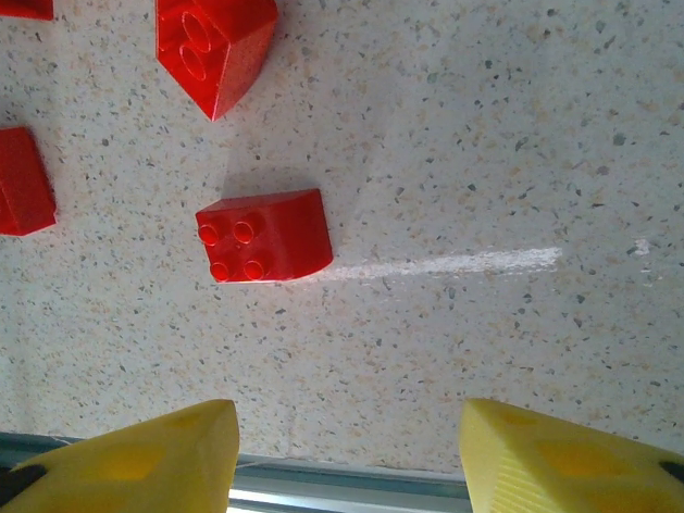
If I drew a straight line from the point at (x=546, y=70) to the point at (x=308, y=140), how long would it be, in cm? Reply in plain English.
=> Going straight from the point at (x=546, y=70) to the point at (x=308, y=140) covers 8.4 cm.
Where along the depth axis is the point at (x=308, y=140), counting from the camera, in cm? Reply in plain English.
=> The range from the camera to the point at (x=308, y=140) is 16.4 cm.
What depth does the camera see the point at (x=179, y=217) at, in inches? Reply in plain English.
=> Measured from the camera, the point at (x=179, y=217) is 7.8 in away.
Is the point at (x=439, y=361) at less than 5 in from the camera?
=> no
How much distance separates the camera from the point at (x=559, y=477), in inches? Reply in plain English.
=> The point at (x=559, y=477) sits 2.3 in from the camera.
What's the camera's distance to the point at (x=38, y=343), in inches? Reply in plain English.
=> Seen from the camera, the point at (x=38, y=343) lies at a depth of 10.7 in.
